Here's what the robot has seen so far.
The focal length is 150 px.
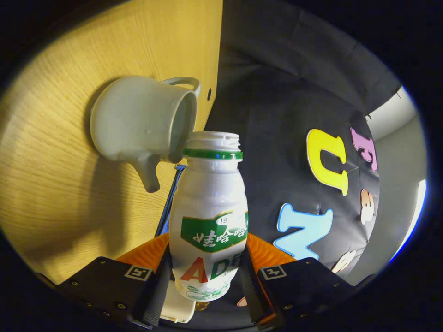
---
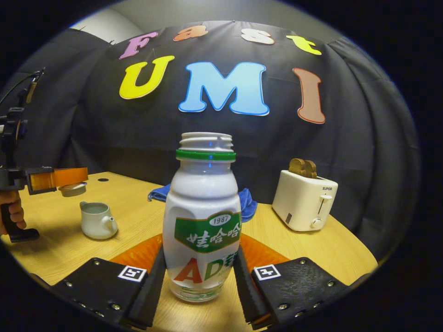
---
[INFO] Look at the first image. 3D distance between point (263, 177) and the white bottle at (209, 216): 43.4 cm.
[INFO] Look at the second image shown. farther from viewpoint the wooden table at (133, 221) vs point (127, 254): The wooden table at (133, 221).
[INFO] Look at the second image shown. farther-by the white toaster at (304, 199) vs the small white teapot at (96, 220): 15.2 cm.
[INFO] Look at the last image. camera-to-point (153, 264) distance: 7.1 cm.
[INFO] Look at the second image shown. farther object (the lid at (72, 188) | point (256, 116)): Point (256, 116).
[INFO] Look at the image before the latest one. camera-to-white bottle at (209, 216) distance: 7.7 cm.
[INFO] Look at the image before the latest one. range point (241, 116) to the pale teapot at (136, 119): 55.3 cm.
